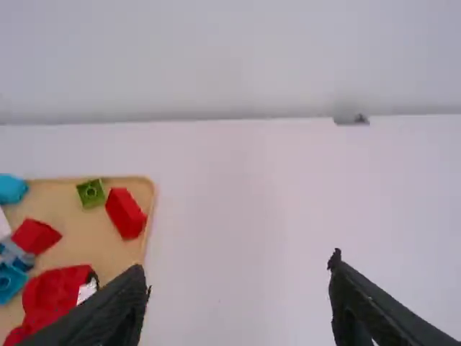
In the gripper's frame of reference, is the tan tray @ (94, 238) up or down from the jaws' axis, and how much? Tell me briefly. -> The gripper should go 14.8 cm down.
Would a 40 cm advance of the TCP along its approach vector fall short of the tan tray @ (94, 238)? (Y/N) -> N
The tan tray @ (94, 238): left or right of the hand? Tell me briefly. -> For the tan tray @ (94, 238), it's left.
